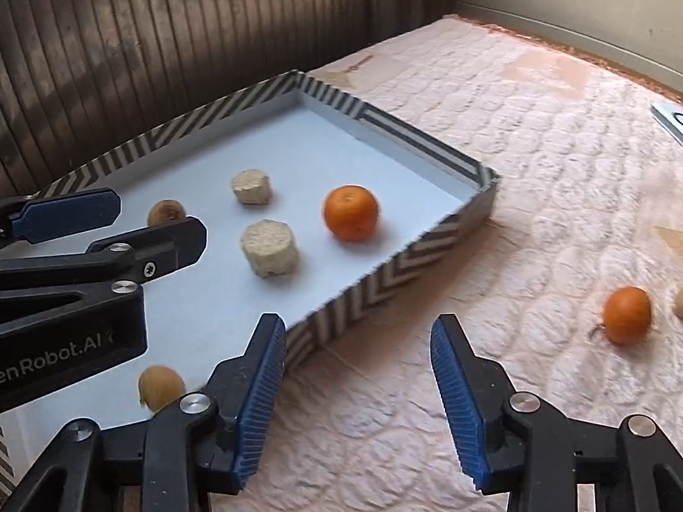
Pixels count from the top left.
> Which sits closer to the frame's left border: the firm round fruit at 627,309 or the small orange at 350,209?
The small orange.
> Pushing the small orange at 350,209 over toward the firm round fruit at 627,309: right or left, camera view?
Right.
